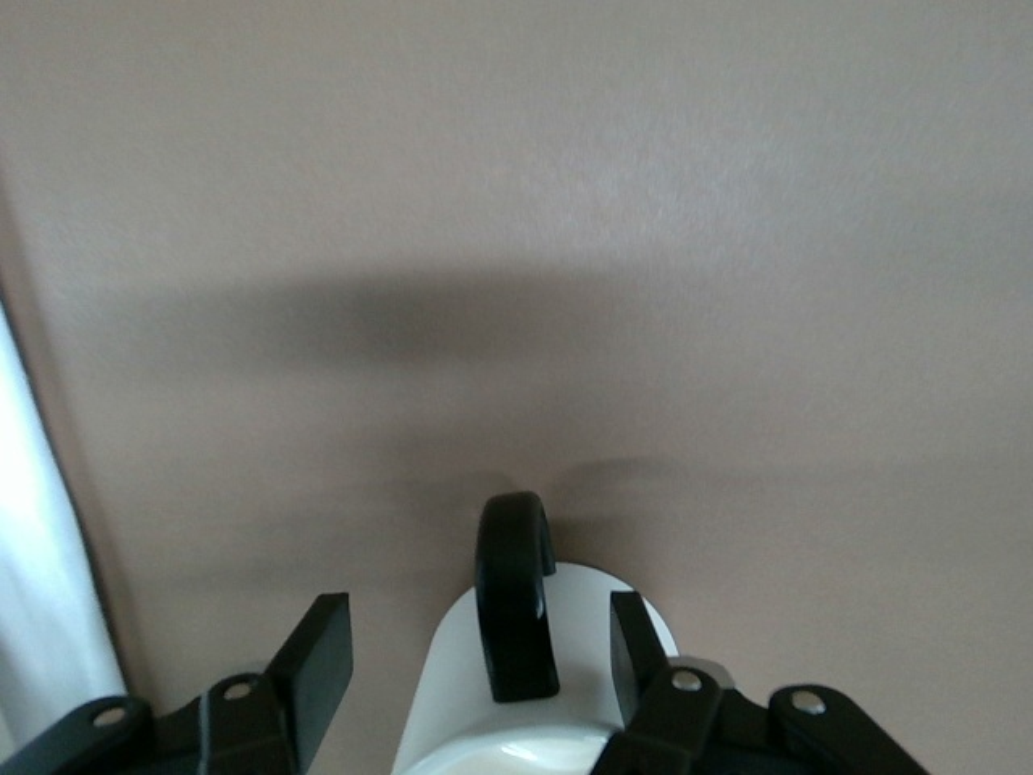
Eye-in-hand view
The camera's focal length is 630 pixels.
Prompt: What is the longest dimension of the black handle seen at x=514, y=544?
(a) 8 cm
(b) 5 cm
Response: b

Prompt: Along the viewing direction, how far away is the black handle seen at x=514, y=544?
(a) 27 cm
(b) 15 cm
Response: b

